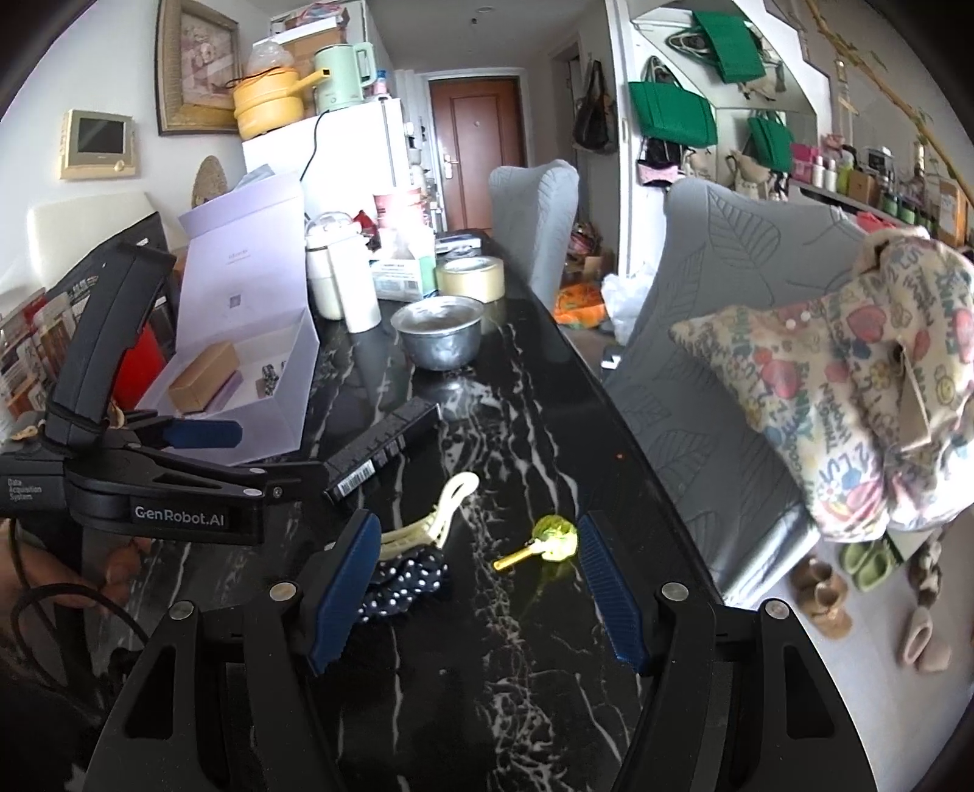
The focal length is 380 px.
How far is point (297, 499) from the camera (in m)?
0.16
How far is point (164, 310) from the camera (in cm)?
40.5
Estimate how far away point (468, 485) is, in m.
0.25
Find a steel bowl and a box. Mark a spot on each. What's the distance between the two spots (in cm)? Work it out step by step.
Steel bowl: at (441, 334), depth ≈ 34.1 cm
Box: at (245, 290), depth ≈ 43.8 cm
Gap across the image ≈ 31.6 cm
Depth gap = 43.8 − 34.1 = 9.7 cm
Straight-line distance = √(gap across the image² + depth gap²) = √(31.6² + 9.7²) = 33.1 cm
